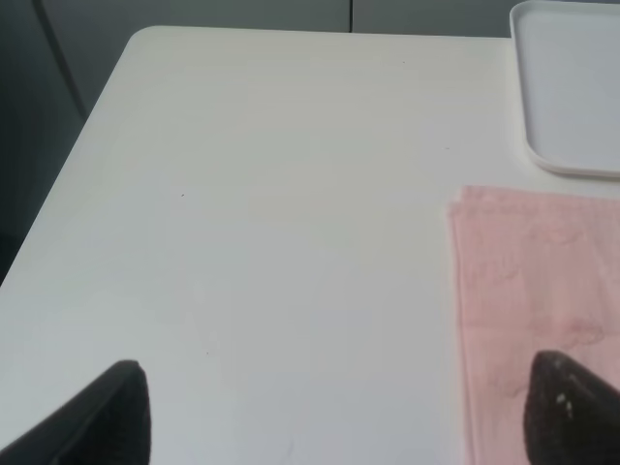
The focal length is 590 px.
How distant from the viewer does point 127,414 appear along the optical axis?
108 millimetres

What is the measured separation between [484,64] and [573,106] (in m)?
0.091

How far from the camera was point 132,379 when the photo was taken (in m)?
0.111

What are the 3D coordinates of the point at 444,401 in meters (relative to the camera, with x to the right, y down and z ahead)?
(0.077, 0.099, 0.355)

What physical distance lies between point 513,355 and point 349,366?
0.103 metres

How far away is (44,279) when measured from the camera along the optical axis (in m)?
0.412

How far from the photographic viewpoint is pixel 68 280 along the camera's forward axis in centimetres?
41.1

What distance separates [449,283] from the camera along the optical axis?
406 mm

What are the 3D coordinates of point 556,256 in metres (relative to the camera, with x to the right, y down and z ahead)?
(0.170, 0.014, 0.418)

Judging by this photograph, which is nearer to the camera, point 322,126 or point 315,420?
point 315,420

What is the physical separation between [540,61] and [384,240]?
0.856 ft

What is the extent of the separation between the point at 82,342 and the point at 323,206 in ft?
0.633

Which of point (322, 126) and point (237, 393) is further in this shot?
point (322, 126)

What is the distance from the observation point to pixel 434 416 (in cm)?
35.0

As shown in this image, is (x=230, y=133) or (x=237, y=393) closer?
(x=237, y=393)

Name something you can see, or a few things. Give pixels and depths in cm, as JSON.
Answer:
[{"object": "pink towel", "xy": [533, 292], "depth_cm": 40.0}]

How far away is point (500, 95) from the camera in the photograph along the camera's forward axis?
1.735ft

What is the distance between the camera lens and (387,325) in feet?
1.268
